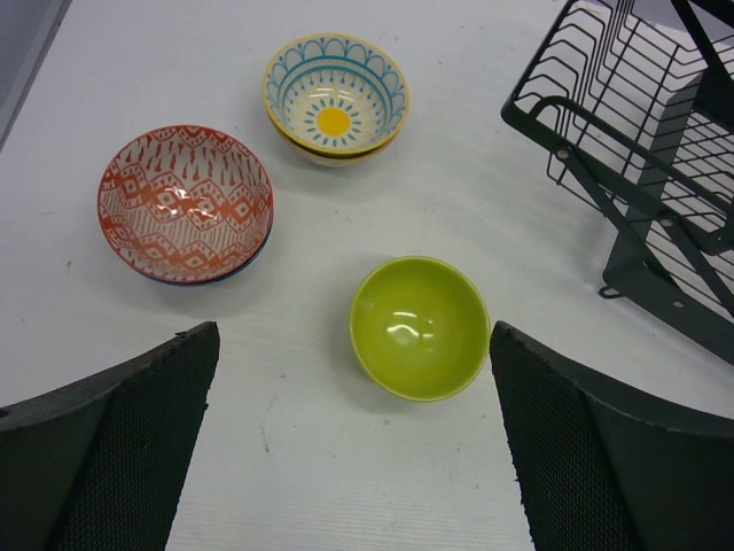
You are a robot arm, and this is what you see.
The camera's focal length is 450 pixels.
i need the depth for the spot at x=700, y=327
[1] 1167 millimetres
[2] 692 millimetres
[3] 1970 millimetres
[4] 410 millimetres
4
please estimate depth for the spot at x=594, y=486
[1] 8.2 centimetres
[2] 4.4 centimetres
1
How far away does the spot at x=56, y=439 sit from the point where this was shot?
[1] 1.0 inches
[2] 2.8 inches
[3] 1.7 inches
2
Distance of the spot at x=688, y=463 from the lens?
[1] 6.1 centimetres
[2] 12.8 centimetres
1
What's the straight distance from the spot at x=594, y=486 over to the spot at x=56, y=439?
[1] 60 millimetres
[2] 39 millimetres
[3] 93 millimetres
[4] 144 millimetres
3
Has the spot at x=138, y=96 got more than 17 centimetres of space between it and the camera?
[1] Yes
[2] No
1
